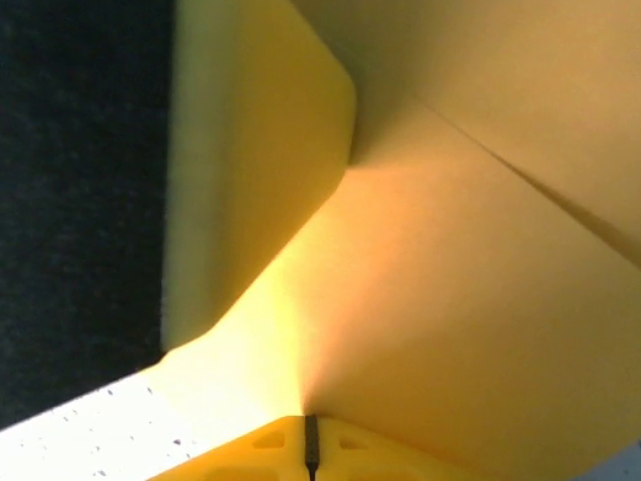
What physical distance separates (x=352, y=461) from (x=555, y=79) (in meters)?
0.058

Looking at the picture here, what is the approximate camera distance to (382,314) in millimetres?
78

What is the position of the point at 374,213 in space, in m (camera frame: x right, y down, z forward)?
(0.008, -0.004, 0.074)

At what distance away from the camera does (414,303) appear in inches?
2.93

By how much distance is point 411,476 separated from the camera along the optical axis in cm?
6.8

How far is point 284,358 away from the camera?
0.301ft

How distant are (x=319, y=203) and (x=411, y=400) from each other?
0.037 m

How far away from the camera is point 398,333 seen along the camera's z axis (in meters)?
0.077

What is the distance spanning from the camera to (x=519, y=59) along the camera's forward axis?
59 mm

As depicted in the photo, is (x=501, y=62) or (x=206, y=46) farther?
(x=501, y=62)

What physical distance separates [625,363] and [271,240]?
0.048m

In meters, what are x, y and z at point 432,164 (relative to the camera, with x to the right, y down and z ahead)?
(0.015, -0.010, 0.067)

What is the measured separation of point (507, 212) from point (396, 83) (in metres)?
0.023

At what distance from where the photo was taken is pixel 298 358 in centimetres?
9.0

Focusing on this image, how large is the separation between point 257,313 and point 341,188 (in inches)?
1.25

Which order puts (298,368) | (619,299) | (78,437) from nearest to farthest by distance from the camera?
(619,299) < (298,368) < (78,437)

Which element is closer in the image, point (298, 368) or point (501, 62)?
point (501, 62)

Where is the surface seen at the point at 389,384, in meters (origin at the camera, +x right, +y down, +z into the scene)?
(0.012, 0.024, 0.081)

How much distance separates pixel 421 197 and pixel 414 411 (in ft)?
0.119

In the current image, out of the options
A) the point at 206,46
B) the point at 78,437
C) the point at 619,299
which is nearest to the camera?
the point at 206,46

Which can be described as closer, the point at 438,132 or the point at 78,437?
the point at 438,132

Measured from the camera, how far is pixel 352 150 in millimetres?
73

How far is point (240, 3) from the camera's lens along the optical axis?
35mm
